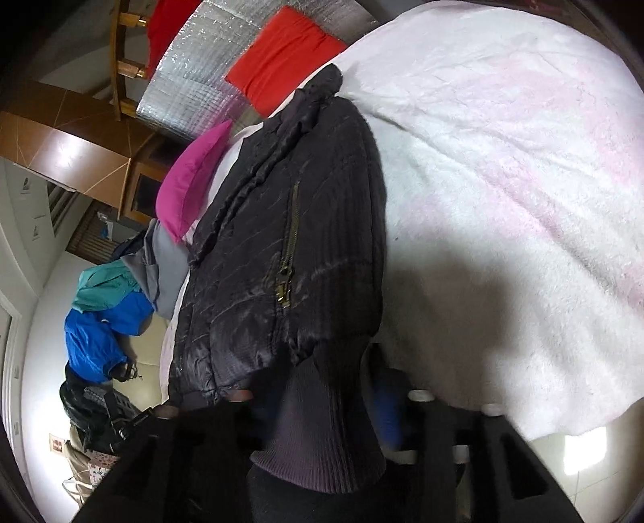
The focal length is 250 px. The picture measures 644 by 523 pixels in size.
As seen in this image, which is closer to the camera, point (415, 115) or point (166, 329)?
point (415, 115)

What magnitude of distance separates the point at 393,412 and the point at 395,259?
0.103 meters

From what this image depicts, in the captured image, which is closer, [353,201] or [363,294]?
[363,294]

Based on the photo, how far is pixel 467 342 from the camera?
0.108m

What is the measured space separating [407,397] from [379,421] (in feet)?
0.045

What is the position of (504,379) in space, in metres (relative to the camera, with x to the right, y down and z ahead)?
(0.085, 0.047, 0.087)

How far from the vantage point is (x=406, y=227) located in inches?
6.11

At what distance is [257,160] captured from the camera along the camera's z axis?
1.107 ft

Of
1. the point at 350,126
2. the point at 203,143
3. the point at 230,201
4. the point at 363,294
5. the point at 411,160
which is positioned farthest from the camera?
the point at 203,143

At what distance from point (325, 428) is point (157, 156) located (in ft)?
4.142

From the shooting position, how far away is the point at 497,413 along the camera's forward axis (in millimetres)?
63

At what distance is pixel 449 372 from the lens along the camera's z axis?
0.358ft

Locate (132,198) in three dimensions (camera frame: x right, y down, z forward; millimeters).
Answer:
(-974, -416, 916)

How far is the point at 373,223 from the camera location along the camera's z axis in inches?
6.18

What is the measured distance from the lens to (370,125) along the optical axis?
0.694 ft

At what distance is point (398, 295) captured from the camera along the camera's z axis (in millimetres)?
148

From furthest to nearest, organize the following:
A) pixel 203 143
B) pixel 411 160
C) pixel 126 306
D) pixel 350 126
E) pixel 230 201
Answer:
1. pixel 126 306
2. pixel 203 143
3. pixel 230 201
4. pixel 350 126
5. pixel 411 160

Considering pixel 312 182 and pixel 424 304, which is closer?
pixel 424 304

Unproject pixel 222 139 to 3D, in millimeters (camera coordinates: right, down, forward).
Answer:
(-299, -411, 591)

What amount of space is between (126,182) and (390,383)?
131.7cm

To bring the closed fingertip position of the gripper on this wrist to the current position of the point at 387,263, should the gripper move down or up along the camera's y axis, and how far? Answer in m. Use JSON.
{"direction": "up", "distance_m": 0.048}

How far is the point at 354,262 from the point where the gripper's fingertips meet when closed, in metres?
0.050

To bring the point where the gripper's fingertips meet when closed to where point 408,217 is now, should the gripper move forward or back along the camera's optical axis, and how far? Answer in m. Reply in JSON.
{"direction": "forward", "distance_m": 0.026}

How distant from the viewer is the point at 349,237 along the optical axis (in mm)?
147

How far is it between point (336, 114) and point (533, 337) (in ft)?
0.918

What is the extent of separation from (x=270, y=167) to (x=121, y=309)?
2.820ft

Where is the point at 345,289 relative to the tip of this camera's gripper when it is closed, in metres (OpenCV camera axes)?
(0.010, -0.032, 0.002)
